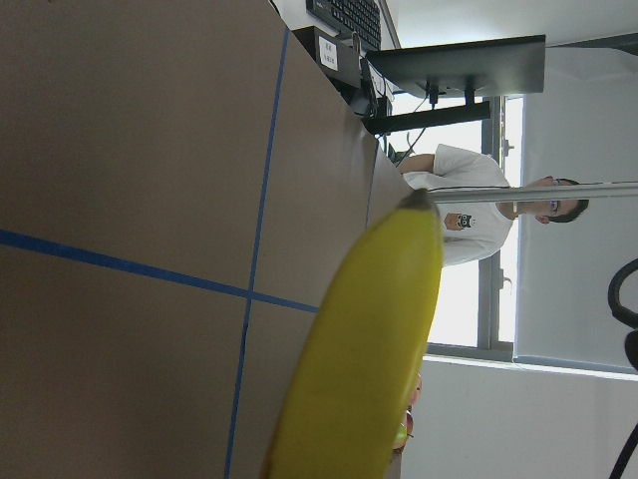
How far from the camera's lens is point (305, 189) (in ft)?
2.443

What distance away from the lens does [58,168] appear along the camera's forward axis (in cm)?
36.6

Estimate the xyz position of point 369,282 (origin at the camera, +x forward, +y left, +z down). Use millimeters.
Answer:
(130, -14, 12)

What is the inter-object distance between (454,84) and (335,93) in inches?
14.35

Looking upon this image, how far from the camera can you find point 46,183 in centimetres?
35.7

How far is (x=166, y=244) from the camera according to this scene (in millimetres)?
471

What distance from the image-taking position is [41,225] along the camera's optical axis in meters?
0.354

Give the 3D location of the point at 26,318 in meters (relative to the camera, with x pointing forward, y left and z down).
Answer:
(0.343, 0.218, 0.058)

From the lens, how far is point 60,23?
366mm

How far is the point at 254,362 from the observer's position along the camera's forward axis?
2.017ft

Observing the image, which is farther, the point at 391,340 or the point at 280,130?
the point at 280,130

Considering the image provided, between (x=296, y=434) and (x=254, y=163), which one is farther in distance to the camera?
(x=254, y=163)

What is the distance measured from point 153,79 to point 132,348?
260 millimetres

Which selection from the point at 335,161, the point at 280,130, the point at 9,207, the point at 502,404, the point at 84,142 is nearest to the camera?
the point at 9,207

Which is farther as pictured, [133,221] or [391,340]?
[133,221]

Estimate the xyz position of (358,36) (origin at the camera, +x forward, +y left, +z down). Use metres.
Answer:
(1.104, -0.094, -0.489)

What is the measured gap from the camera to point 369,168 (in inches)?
39.66

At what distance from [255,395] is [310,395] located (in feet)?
1.717

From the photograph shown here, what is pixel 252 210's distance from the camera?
0.608m

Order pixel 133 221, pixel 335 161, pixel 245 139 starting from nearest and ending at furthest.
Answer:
pixel 133 221
pixel 245 139
pixel 335 161

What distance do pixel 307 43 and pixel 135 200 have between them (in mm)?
575

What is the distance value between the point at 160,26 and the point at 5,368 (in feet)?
1.116

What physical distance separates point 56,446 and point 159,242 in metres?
0.194
